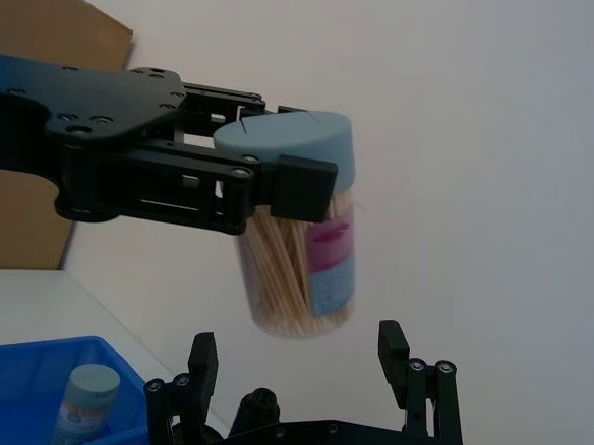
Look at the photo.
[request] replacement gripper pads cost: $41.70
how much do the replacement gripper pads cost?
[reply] $41.70
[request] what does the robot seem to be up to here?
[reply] moving a container of toothpicks
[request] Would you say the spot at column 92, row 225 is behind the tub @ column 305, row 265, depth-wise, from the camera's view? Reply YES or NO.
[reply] YES
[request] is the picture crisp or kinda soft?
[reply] a bit soft and grainy
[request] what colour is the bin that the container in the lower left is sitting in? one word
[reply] blue
